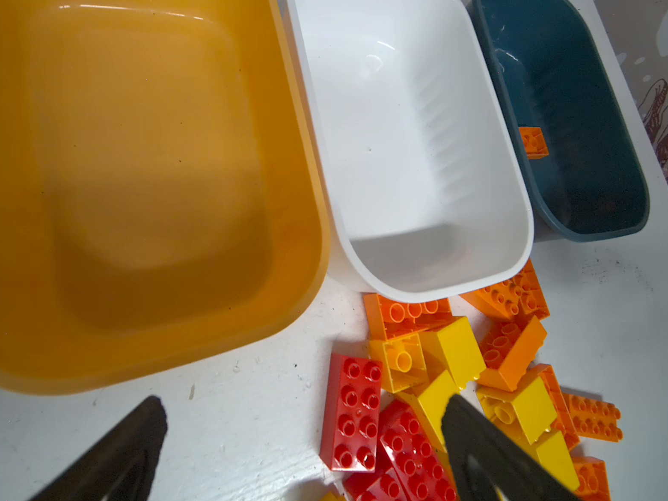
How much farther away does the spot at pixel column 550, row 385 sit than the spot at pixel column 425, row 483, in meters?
about 0.083 m
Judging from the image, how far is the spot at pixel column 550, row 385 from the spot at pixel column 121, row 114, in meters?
about 0.405 m
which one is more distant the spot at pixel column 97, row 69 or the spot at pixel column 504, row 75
the spot at pixel column 504, row 75
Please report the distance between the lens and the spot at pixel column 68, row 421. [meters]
about 0.142 m
